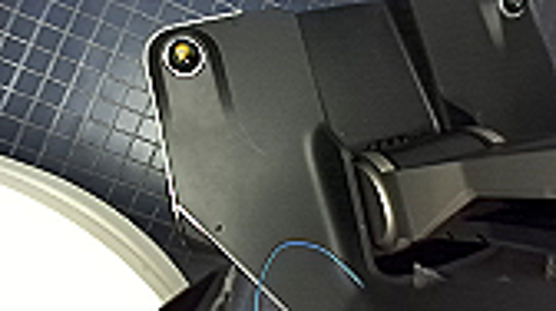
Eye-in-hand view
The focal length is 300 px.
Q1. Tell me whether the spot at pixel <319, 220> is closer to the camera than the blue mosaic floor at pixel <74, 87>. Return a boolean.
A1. True

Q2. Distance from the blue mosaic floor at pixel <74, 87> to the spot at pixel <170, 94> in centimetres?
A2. 37.0

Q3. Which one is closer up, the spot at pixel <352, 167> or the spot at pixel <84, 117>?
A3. spot at pixel <352, 167>

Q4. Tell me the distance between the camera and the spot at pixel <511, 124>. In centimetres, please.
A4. 49.5

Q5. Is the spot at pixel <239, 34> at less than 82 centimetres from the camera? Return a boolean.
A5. True

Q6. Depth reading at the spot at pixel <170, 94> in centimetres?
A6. 40.4

